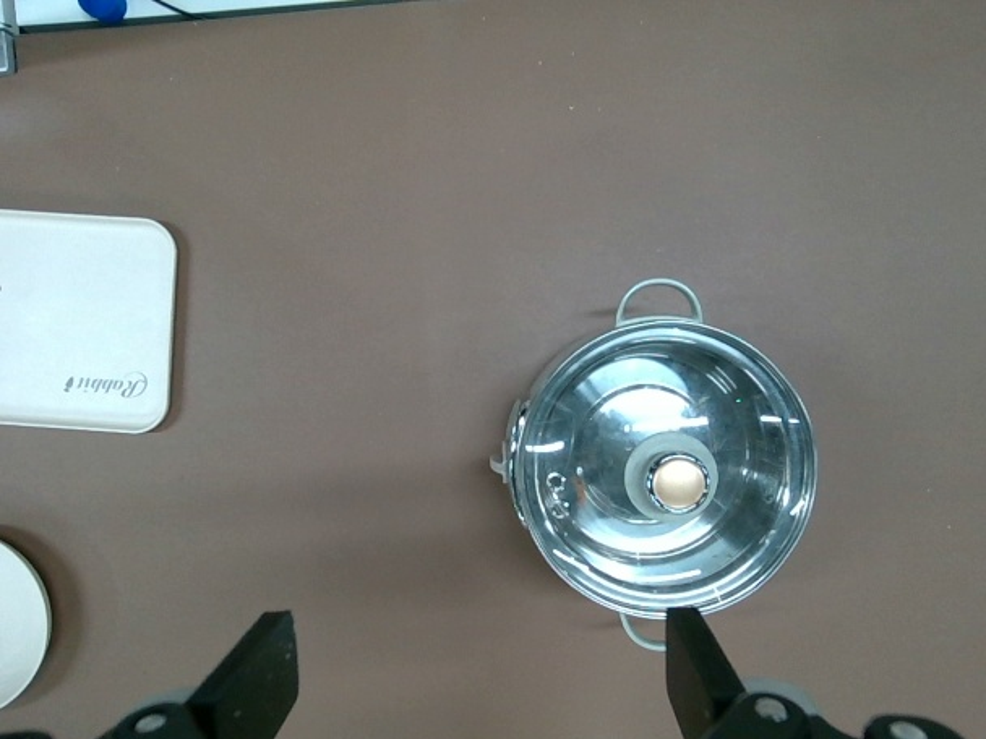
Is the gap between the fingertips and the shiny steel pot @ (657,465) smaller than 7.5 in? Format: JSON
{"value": false}

